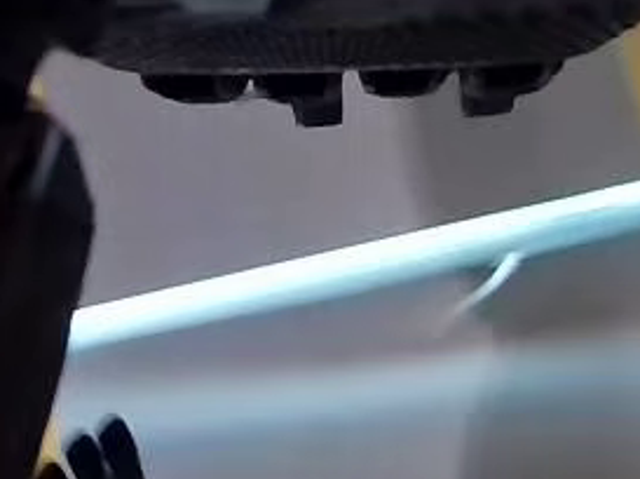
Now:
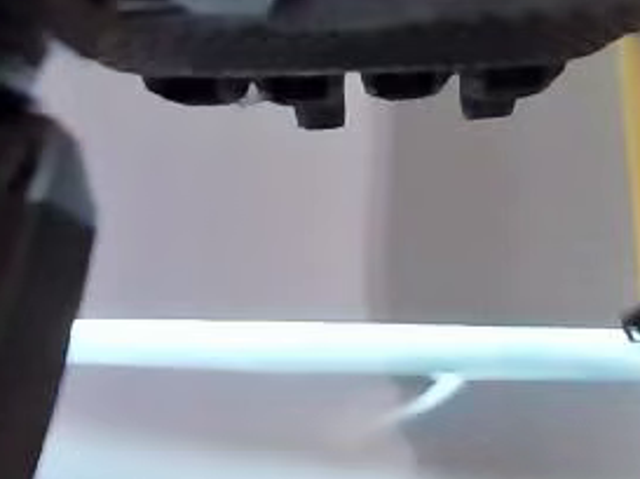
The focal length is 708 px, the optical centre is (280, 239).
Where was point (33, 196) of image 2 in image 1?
on the gripper
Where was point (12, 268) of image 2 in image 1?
on the gripper
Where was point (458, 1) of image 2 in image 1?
on the gripper
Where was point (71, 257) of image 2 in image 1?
on the gripper
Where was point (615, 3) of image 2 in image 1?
on the gripper
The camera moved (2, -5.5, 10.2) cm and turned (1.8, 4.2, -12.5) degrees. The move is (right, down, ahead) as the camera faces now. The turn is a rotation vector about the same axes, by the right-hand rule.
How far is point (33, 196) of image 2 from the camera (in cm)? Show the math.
In image 1: it moves with the camera, so can't triangulate
Depth by eye ~ 6.5 cm
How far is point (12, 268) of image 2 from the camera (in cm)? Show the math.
In image 1: it moves with the camera, so can't triangulate
Depth by eye ~ 6.4 cm
